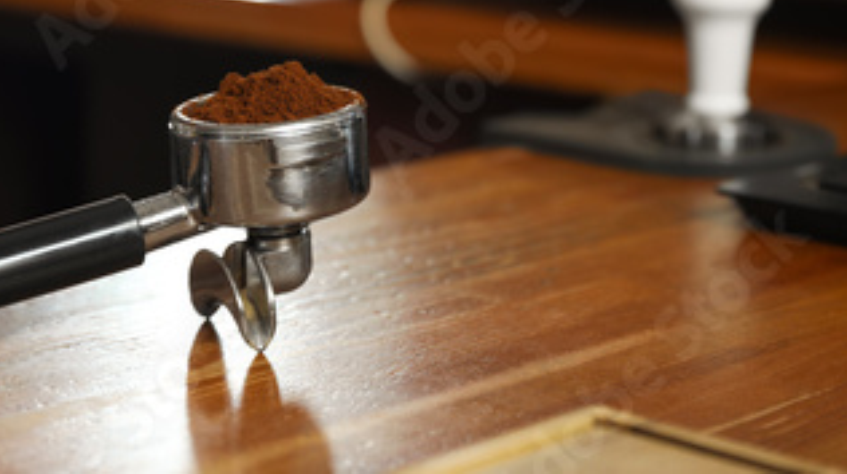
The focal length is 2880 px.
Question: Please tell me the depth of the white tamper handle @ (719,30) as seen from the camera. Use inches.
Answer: It's about 51.2 in away.

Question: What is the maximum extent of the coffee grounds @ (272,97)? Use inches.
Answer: It comes to about 2.5 in.

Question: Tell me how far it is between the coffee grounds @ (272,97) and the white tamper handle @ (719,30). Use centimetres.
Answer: Looks like 32.1 cm.

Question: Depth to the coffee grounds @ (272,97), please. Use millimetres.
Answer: Roughly 1032 mm.

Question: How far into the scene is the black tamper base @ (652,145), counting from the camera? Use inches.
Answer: 51.5 in from the camera.

